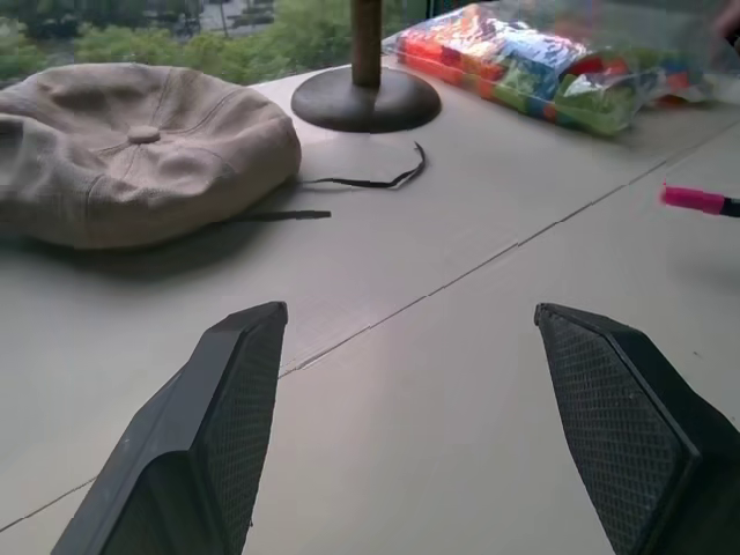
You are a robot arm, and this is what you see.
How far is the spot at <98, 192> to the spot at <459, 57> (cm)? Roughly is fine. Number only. 40
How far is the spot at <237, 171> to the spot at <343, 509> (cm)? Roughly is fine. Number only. 21
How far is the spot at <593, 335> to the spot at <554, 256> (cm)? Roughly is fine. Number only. 22
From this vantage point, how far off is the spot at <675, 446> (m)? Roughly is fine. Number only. 0.06
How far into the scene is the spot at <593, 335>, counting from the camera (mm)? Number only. 81
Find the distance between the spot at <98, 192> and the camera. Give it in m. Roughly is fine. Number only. 0.26
